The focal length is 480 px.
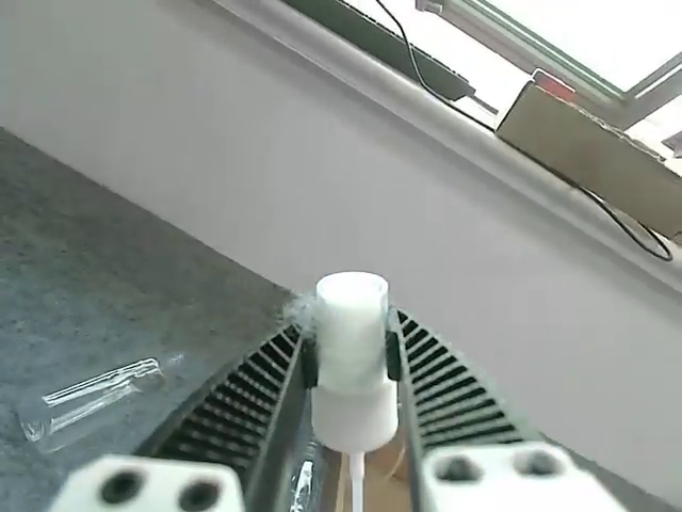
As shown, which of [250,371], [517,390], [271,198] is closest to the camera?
[250,371]

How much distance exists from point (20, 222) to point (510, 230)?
0.48 m

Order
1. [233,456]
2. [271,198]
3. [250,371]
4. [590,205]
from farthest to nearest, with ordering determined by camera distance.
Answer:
[271,198]
[590,205]
[250,371]
[233,456]

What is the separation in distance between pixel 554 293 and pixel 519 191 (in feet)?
0.40

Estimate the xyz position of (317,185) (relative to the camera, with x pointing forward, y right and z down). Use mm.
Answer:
(499, -24, -73)

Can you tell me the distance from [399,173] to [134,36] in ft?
0.95

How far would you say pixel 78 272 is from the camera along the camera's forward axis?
444 millimetres

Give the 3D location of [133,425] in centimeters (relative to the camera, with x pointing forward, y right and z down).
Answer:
(35.1, -15.0, 12.3)

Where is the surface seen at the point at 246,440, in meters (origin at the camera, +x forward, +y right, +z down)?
(0.089, -0.017, 0.034)

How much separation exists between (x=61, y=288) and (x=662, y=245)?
0.55m

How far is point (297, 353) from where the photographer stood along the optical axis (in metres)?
0.12

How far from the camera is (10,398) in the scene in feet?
1.06

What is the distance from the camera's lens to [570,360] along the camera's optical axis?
53.8 centimetres

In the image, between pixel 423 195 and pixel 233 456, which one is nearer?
pixel 233 456

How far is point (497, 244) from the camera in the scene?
1.632 ft

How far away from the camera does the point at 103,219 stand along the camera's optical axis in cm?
52.1

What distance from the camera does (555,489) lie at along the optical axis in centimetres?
7.1

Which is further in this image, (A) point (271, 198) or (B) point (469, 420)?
(A) point (271, 198)

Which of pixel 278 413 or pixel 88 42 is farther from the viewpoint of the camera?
pixel 88 42

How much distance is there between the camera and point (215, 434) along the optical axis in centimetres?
9.0

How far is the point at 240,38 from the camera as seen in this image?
45.5 cm

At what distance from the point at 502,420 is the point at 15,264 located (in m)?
0.45

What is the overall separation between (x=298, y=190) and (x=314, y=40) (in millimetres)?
144
